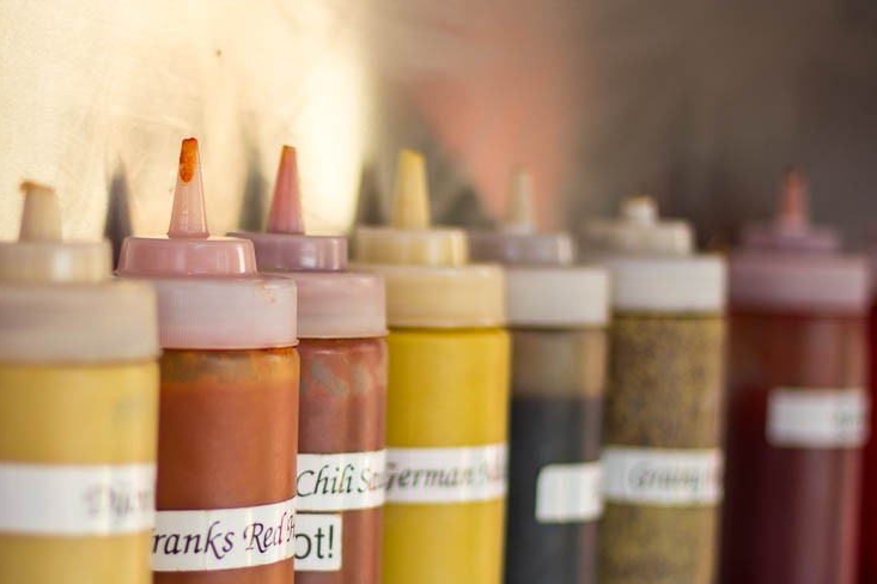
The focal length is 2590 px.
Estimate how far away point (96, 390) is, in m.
0.742
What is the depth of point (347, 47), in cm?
103.2
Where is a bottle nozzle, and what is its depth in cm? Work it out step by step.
Location: (189, 196)
Endpoints: (188, 237), (190, 139)
Apparent size = √((190 - 188)² + (237 - 139)²) = 98 px
Physical size ≈ 3.2 cm
Distance = focal length · physical size / apparent size = 2590 · 3.2 / 98 = 84.6 cm
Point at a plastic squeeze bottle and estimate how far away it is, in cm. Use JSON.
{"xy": [221, 511], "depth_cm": 80.2}
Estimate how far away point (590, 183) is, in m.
1.180
